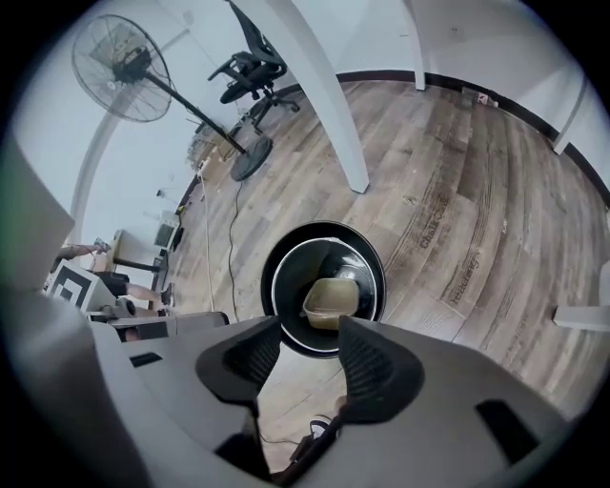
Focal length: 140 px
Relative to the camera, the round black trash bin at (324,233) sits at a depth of 0.261 m.
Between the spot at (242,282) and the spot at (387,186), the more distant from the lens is the spot at (242,282).
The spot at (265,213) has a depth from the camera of 0.746 m.
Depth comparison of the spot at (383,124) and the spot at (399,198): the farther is the spot at (383,124).
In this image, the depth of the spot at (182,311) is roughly 1.036 m.
